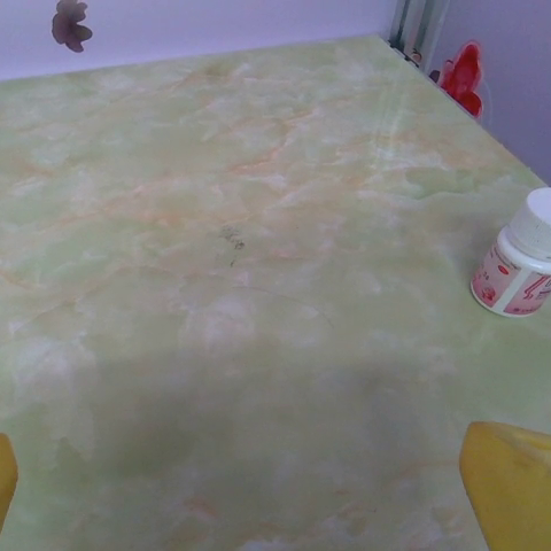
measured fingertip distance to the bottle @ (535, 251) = 14.6 centimetres
